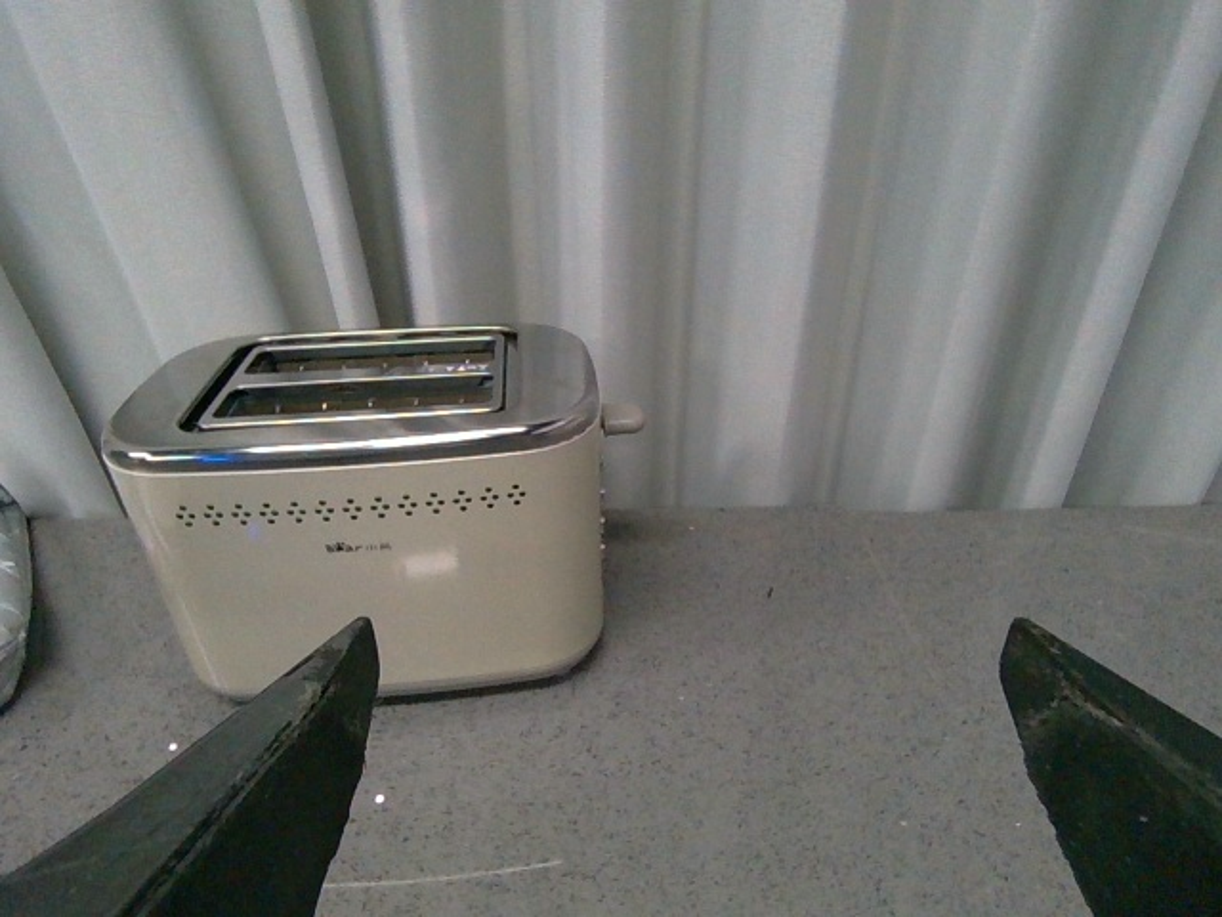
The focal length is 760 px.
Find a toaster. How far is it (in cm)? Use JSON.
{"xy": [401, 478], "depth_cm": 36.3}
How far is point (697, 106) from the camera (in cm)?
51.6
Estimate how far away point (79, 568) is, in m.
0.56
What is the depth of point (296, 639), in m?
0.41
